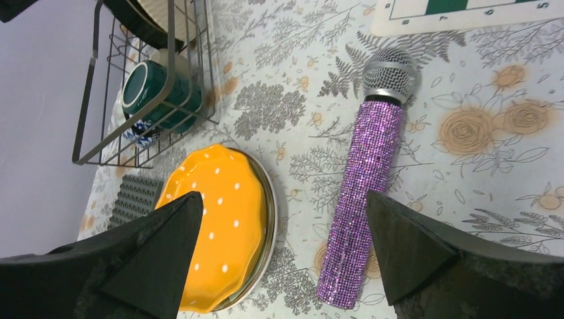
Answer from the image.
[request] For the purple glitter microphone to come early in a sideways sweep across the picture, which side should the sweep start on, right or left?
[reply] right
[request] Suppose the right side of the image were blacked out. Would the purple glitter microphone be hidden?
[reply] yes
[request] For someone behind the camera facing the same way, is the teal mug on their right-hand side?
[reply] no
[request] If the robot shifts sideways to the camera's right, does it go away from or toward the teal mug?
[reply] away from
